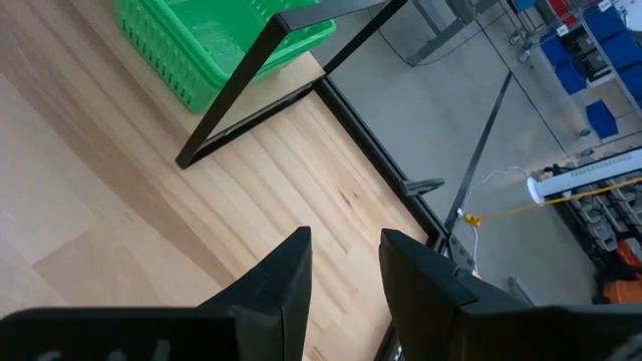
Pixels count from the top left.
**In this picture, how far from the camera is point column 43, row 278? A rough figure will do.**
209 millimeters.

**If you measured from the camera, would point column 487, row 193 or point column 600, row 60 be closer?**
Point column 487, row 193.

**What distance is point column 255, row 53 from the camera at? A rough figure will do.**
172 millimeters.

